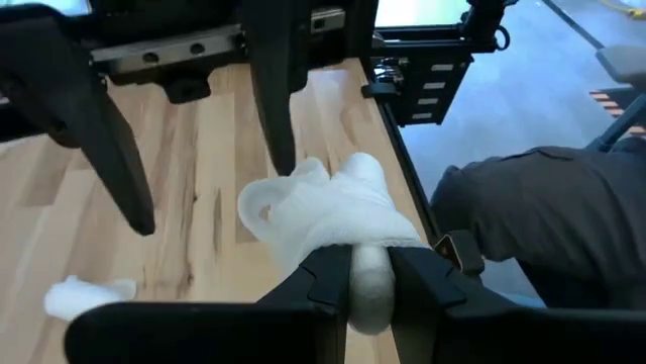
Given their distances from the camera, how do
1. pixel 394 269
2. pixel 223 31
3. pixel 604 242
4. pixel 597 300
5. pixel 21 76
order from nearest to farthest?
pixel 394 269 < pixel 21 76 < pixel 223 31 < pixel 604 242 < pixel 597 300

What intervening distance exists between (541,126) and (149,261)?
5.729 feet

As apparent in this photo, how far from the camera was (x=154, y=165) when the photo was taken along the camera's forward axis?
0.45m

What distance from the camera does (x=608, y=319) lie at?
33mm

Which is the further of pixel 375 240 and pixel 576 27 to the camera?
pixel 576 27

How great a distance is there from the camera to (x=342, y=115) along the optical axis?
524 mm

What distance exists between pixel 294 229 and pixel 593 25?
2965mm

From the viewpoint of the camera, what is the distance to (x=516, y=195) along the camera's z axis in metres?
0.51

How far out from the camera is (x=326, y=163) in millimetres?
463

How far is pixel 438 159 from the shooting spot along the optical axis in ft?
4.56

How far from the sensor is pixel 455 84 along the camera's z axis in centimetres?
68.6

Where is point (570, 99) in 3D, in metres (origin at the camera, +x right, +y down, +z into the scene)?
(1.279, -0.447, 1.686)

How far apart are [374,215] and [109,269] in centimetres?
37.3

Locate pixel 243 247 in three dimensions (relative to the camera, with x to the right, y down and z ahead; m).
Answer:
(-0.096, 0.073, 0.383)

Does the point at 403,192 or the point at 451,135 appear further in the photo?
the point at 451,135

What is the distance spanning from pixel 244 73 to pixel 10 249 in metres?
0.40

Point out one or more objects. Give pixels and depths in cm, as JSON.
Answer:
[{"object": "bandage", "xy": [368, 275], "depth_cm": 8.2}]

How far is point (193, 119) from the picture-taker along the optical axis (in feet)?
1.64
